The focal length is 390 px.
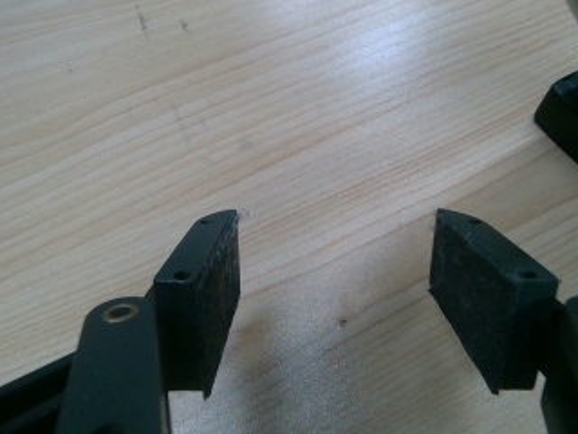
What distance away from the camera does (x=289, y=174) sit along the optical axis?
147 millimetres

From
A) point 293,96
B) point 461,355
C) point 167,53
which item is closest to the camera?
point 461,355

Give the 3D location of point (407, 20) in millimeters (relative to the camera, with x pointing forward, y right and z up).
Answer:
(193, 59, 98)

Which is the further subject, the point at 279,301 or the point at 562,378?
the point at 279,301

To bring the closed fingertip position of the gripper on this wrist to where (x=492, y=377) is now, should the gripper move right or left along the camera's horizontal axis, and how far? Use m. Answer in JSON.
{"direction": "right", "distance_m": 0.026}

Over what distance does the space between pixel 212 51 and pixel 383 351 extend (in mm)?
162

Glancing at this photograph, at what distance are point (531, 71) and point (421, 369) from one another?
13.8 cm

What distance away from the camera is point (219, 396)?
106 mm

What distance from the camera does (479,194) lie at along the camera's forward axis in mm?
133

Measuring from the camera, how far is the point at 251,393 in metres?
0.106

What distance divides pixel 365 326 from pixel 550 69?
140mm

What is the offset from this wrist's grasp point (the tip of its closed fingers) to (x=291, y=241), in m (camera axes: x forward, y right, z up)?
(0.019, -0.012, -0.002)

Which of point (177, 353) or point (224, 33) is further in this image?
point (224, 33)

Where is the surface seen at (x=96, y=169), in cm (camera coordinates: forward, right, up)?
(15.9, -7.8, 1.9)

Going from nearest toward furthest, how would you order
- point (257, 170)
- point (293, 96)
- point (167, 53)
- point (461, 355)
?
1. point (461, 355)
2. point (257, 170)
3. point (293, 96)
4. point (167, 53)

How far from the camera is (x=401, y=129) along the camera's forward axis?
0.503 feet

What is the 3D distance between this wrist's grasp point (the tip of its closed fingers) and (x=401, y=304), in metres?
0.029

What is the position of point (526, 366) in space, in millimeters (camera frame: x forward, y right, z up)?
(69, 43, -27)

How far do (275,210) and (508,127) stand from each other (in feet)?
0.313

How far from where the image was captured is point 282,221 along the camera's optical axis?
13.5 cm

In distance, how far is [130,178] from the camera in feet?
0.506

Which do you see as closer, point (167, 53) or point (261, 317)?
point (261, 317)

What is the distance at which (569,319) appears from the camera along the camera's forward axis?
0.061 metres

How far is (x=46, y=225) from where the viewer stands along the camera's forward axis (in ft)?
0.478

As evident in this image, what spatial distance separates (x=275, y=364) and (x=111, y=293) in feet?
0.194

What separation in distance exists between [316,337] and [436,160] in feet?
0.258

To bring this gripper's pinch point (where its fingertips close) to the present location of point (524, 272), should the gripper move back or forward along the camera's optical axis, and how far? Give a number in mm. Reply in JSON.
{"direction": "back", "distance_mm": 45}
